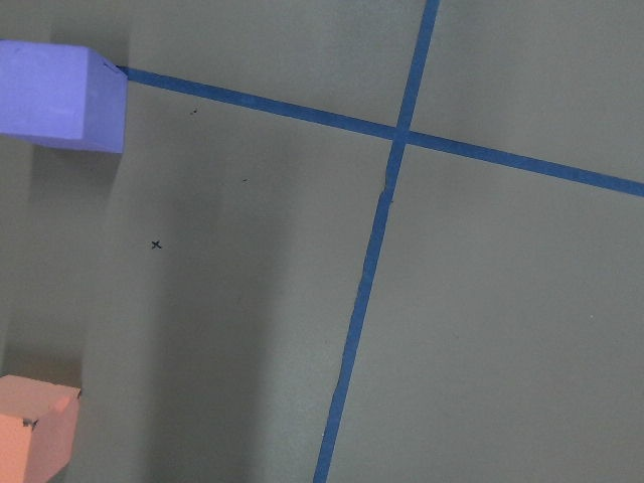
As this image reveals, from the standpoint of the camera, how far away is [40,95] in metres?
0.29

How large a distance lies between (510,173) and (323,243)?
0.513 ft

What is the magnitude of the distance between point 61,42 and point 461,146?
32.0 cm

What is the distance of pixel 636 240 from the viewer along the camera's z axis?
1.204 ft

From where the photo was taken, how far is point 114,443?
0.37m

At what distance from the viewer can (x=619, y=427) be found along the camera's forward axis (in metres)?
0.37

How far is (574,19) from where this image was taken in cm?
35.9

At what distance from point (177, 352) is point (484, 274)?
0.25m

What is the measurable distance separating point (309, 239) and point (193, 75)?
15.5 cm

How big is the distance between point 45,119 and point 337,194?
8.05 inches

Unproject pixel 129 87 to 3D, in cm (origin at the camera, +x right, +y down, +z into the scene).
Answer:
(-14.9, -11.8, 35.9)

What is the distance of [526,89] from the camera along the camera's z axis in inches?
14.22

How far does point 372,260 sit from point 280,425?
15.2cm

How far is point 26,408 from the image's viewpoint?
32.4 centimetres

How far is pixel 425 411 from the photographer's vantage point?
14.64 inches

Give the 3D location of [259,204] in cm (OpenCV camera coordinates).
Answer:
(-4.9, -2.7, 36.4)

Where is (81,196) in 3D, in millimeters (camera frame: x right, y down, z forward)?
(-189, -34, 362)

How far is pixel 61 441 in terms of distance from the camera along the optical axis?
1.158ft
